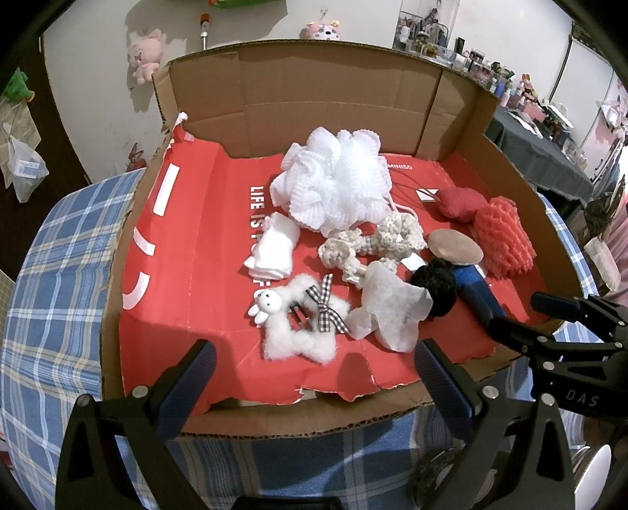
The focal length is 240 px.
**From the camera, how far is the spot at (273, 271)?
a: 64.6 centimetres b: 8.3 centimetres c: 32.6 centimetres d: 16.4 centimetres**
d

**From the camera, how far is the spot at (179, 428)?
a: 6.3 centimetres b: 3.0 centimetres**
a

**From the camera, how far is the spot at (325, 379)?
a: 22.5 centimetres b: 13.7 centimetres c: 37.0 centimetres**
b

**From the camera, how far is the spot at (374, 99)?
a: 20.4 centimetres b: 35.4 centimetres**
a

